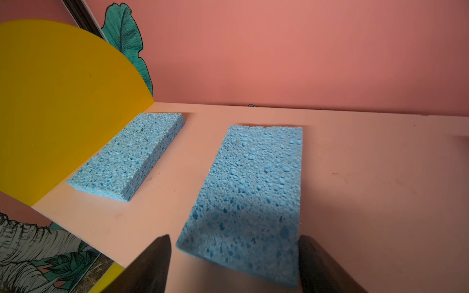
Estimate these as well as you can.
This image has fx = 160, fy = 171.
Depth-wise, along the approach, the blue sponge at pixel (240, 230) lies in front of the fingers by 1 centimetre.
